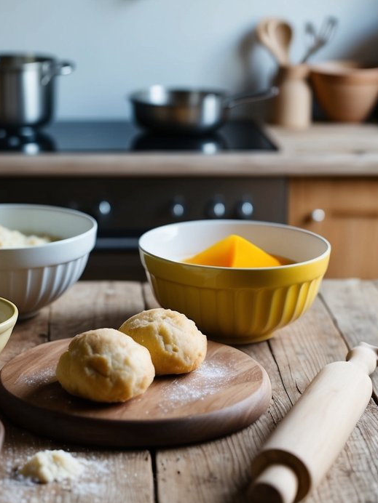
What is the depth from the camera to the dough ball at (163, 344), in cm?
102.4
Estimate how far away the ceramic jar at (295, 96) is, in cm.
274.2
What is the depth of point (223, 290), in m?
1.15
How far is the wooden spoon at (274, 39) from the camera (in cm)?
284.8
